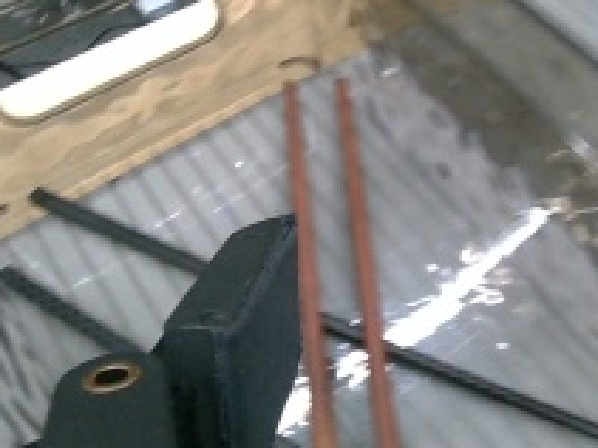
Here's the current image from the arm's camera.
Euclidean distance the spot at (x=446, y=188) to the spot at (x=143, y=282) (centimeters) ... 11.4
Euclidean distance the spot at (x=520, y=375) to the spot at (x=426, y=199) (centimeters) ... 7.4
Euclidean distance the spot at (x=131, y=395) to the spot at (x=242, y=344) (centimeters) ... 1.3
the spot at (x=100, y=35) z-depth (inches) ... 8.7
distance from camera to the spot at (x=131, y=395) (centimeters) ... 6.8
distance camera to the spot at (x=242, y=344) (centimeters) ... 7.5
